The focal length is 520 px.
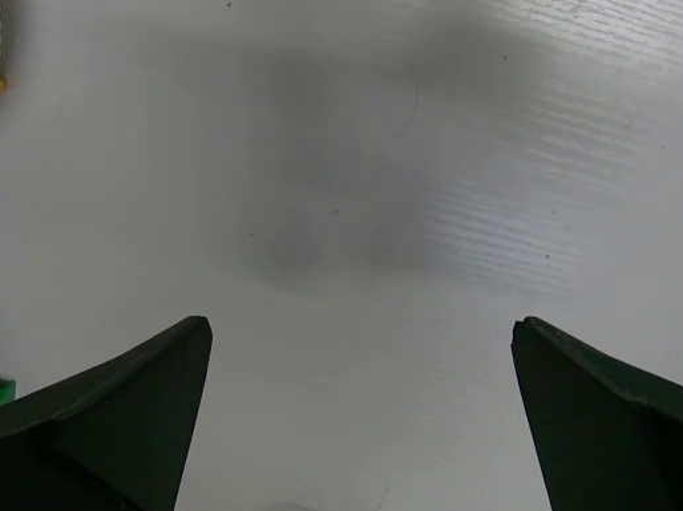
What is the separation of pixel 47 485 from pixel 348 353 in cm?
19.1

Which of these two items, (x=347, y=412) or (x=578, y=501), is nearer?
(x=578, y=501)

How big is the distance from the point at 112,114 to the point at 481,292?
0.570ft

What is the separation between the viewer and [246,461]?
12.43 inches

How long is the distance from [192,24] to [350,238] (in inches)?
4.07

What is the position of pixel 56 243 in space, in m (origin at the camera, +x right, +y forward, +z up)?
(-0.139, 0.261, 0.006)

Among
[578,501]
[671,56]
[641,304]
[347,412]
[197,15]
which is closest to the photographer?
[578,501]

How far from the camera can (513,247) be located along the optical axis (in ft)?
0.70

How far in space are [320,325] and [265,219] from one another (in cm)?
6.0

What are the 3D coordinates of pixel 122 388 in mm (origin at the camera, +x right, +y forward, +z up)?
(-40, 97, -24)

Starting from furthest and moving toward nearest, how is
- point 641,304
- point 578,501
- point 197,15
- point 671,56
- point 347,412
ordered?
1. point 347,412
2. point 641,304
3. point 197,15
4. point 671,56
5. point 578,501

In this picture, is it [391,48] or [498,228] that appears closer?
[391,48]

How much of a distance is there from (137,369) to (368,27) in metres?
0.14

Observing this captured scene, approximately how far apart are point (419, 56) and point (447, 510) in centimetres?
25.4

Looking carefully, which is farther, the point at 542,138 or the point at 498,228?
the point at 498,228

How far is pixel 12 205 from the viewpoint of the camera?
10.01 inches

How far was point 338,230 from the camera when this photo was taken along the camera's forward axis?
0.743 ft

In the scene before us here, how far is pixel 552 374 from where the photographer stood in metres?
0.12

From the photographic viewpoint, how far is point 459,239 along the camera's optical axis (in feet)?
0.71

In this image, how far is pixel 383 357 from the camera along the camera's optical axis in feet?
0.84

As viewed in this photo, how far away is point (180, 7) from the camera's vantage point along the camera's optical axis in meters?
0.19

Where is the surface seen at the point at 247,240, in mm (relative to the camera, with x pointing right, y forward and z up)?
(-42, 238, 7)

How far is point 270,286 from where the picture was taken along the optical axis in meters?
0.25
